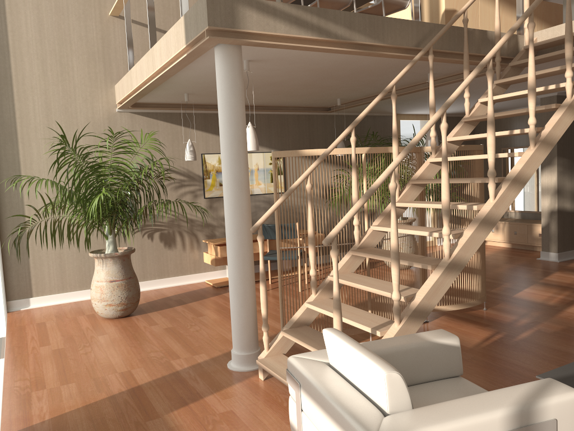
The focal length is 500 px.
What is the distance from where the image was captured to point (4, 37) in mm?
5780

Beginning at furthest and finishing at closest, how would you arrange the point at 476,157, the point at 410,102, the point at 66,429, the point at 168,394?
the point at 410,102 → the point at 476,157 → the point at 168,394 → the point at 66,429

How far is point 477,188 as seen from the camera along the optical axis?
4771mm

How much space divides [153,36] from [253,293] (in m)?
2.68

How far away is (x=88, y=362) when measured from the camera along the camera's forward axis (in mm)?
4089

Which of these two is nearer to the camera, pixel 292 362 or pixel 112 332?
pixel 292 362

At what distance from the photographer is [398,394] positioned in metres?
1.81

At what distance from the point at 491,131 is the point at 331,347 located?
1869 millimetres

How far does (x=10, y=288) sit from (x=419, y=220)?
188 inches

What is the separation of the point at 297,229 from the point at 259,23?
10.0ft

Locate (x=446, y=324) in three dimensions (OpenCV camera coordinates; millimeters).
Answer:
(1472, 1006, 4588)

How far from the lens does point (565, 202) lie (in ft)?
23.7

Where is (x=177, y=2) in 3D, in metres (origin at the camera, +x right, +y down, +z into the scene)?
(-1.48, -2.88, 6.73)

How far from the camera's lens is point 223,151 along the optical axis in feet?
12.0

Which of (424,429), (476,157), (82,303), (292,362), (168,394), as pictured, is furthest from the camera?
(82,303)

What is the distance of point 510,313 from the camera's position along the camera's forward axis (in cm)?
481

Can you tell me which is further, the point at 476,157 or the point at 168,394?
the point at 476,157

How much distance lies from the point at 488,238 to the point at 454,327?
4.85 m

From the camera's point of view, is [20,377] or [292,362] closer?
[292,362]

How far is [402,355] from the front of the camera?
2.44m

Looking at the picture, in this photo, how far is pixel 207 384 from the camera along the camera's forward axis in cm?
353

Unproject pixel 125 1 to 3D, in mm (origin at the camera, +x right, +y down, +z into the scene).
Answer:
(-1804, -2379, 5544)

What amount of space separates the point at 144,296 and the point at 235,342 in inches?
115
